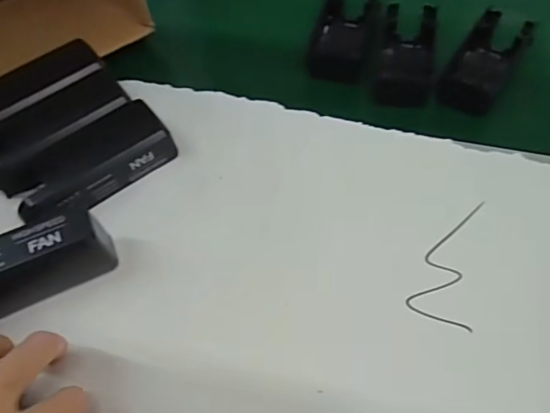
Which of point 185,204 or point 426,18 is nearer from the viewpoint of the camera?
point 185,204

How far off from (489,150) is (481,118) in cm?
6.4

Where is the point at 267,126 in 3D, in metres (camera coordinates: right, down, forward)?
(-0.005, -0.056, 0.348)

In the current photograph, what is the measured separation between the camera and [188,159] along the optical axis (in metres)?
0.34

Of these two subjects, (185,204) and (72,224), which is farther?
(185,204)

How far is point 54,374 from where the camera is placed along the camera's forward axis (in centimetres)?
27.1

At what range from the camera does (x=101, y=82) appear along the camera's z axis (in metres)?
0.36

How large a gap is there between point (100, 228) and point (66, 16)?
0.728 feet

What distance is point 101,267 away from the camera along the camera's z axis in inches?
11.58

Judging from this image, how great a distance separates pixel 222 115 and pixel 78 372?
0.20 metres

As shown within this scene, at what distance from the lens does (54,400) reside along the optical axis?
22.7cm

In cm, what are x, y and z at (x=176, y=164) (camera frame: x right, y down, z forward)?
(-6.8, -2.8, 34.1)

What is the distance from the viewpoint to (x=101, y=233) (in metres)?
0.31

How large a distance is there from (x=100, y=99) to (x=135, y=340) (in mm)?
174

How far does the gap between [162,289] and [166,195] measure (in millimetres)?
67

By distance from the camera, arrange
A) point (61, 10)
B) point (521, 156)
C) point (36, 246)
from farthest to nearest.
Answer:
1. point (61, 10)
2. point (521, 156)
3. point (36, 246)

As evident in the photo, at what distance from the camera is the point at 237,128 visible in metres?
0.35

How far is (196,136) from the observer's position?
0.35 m

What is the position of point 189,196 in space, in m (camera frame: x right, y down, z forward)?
(-0.058, -0.006, 0.329)

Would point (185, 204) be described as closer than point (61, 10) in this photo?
Yes

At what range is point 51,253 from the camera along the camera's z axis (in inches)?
10.59

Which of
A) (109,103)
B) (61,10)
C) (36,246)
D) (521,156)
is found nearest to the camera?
(36,246)

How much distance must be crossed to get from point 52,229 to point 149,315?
2.89 inches
